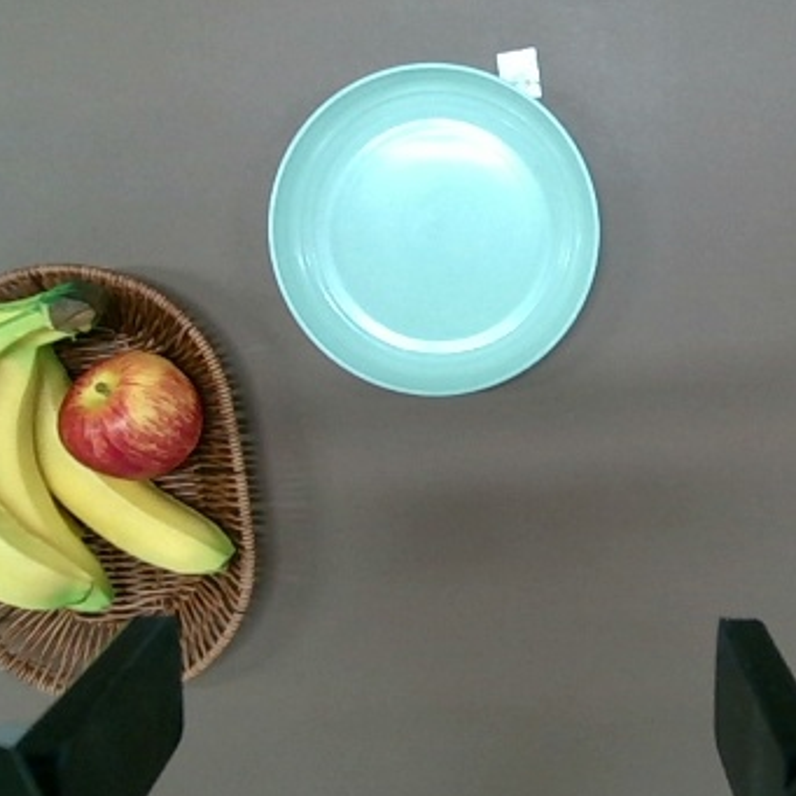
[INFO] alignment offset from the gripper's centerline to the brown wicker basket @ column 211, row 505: left 18 centimeters, then down 11 centimeters
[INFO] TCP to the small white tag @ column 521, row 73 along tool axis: 40 centimeters
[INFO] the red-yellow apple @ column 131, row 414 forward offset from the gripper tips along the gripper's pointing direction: 35 centimeters
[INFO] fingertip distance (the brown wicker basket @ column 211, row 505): 45 centimeters
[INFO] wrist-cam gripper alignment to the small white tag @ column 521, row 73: right 2 centimeters, then up 16 centimeters
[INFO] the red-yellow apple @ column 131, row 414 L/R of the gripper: left
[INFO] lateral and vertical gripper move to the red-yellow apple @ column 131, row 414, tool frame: left 20 centimeters, then down 4 centimeters
